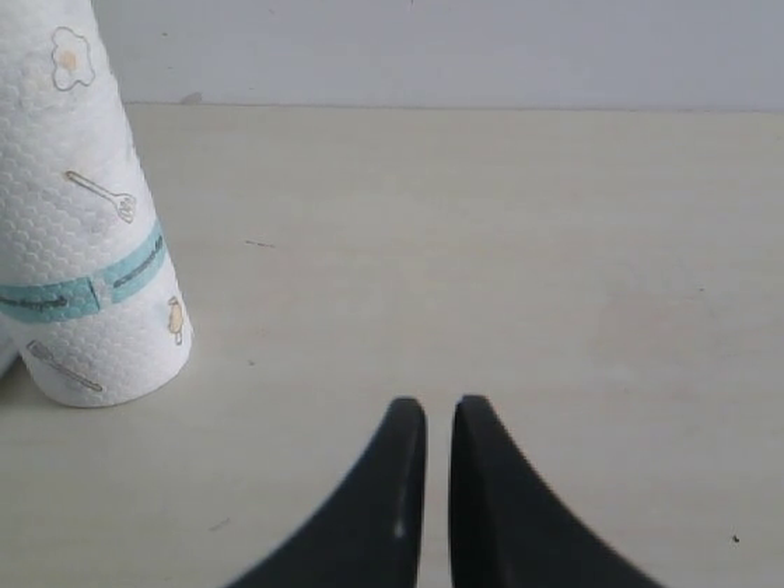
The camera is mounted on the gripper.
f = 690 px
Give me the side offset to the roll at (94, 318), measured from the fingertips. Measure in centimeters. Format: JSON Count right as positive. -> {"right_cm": -16.0}
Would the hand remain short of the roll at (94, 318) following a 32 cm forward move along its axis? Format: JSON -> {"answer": false}
